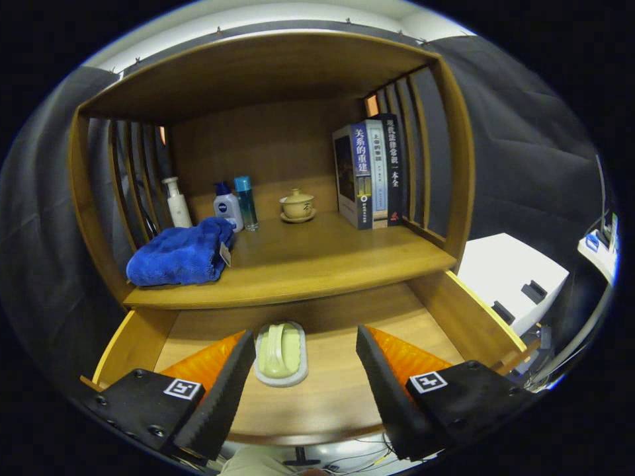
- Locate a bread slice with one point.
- No bread slice in view, so I can't say.
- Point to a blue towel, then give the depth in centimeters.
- (182,255), 26.2 cm
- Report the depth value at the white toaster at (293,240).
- I can't spot any white toaster.
